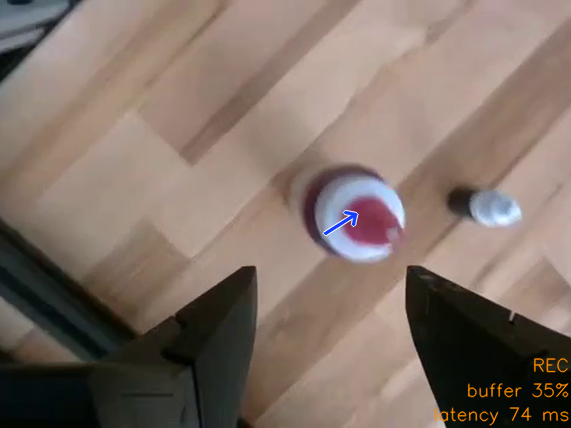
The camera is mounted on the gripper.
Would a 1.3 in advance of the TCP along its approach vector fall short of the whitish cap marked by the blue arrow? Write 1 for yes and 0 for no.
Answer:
0
